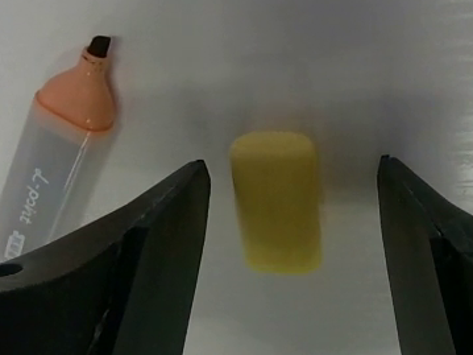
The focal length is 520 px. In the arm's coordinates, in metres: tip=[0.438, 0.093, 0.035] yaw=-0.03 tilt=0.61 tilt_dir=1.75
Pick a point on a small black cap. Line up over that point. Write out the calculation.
Small black cap: at (99, 49)
Where the gripper would land: (292, 170)
Error right in the picture ~ -0.054 m
Error up in the picture ~ 0.034 m
Picture right, in the arm's axes = (cos(yaw), sin(yaw)) = (cos(-0.03), sin(-0.03)) = (1.000, -0.030)
Picture up, in the arm's axes = (-sin(yaw), cos(yaw)) = (0.030, 1.000)
Move = error right * picture right + error up * picture up = -0.054 * (1.000, -0.030) + 0.034 * (0.030, 1.000) = (-0.053, 0.036) m
Goal = tip + move = (0.438, 0.093) + (-0.053, 0.036) = (0.385, 0.129) m
Distance to move = sqrt((-0.053)**2 + 0.036**2) = 0.064 m
Lined up to begin with (within 0.02 m)? 0.064 >= 0.02, so no
